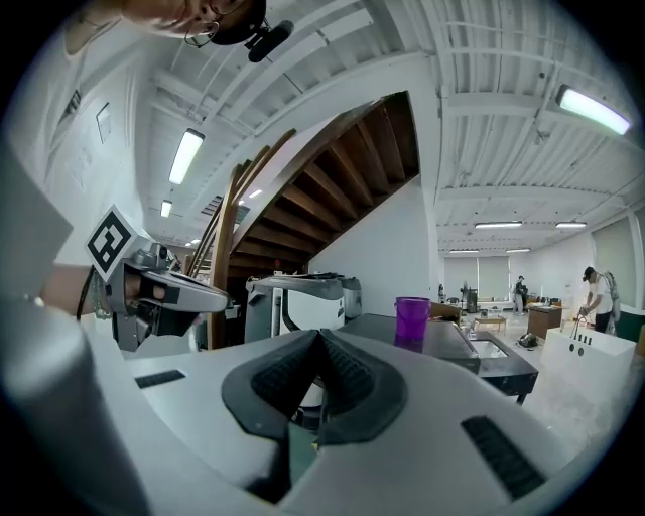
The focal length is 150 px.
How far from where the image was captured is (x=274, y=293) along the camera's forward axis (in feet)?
3.14

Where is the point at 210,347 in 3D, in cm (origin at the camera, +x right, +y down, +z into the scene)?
(-123.7, 101.1, 128.4)

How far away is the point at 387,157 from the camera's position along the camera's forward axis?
146.3 centimetres

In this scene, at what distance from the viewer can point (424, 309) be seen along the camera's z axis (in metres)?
0.59

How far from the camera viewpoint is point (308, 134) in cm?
124.8

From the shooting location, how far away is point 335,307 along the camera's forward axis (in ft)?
3.17

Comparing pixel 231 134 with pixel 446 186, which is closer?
pixel 231 134

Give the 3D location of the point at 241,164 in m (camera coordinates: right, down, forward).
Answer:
(-1.022, -1.126, 1.603)

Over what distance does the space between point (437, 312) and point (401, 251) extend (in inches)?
35.33

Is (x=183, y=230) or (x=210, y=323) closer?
(x=210, y=323)

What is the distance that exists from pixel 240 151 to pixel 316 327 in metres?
1.99

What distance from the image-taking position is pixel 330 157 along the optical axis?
3.929 feet

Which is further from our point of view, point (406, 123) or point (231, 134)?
point (231, 134)

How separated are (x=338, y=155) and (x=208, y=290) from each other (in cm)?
137.5

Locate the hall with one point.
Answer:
[597,293]

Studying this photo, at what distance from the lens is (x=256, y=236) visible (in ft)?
5.06

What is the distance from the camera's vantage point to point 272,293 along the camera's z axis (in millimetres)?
961

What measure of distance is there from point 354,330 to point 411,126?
6.167ft
